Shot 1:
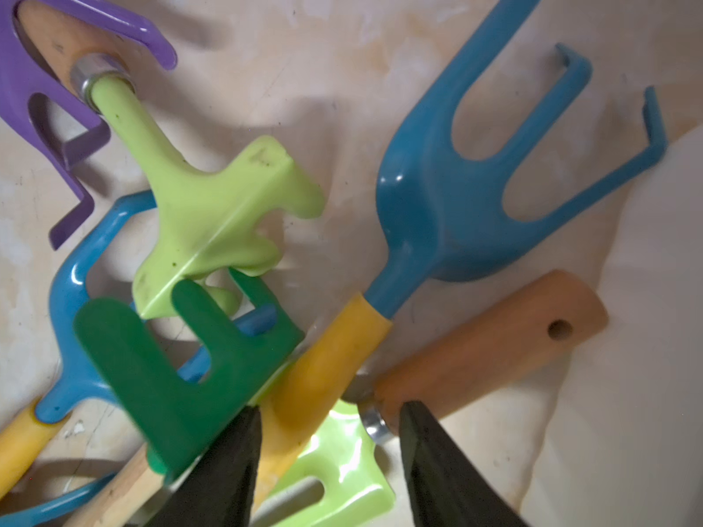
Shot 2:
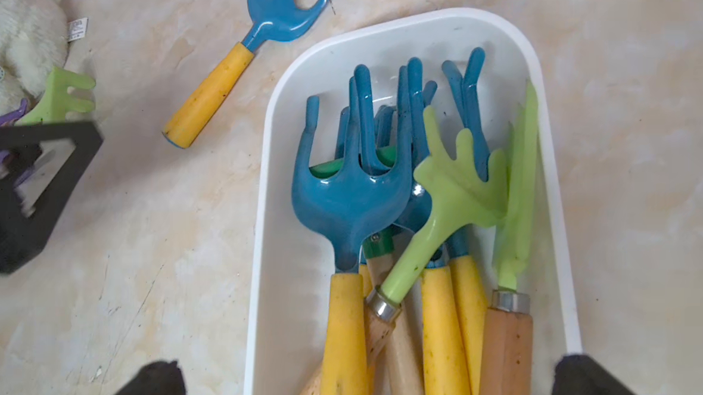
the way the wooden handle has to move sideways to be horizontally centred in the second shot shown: left.
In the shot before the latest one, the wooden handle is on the right.
